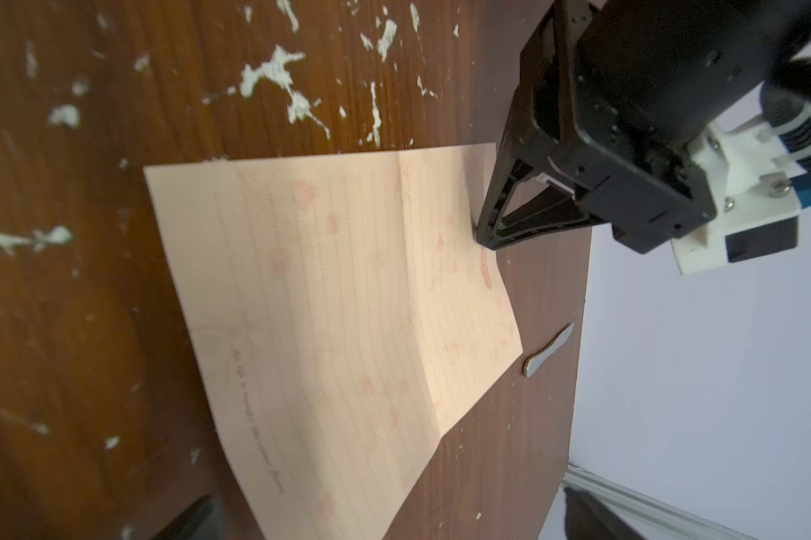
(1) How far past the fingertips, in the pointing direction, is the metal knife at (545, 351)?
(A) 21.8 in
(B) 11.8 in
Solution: B
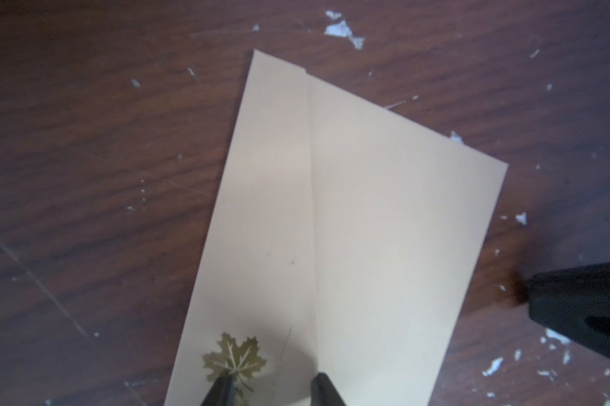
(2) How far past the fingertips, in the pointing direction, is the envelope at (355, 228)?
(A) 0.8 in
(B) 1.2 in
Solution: A
